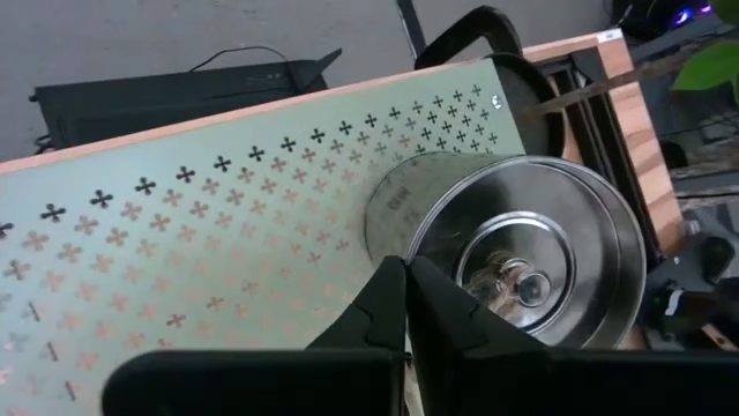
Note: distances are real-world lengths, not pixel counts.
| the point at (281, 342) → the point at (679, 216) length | 26.4 inches |
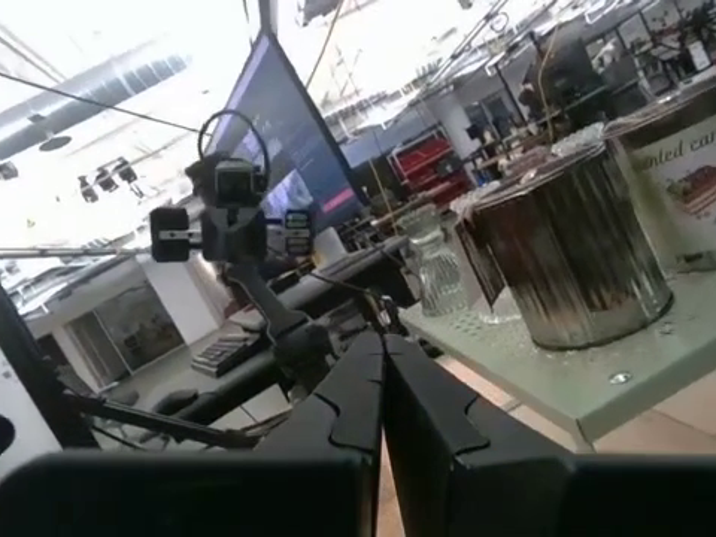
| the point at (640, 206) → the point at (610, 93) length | 185.3 inches |
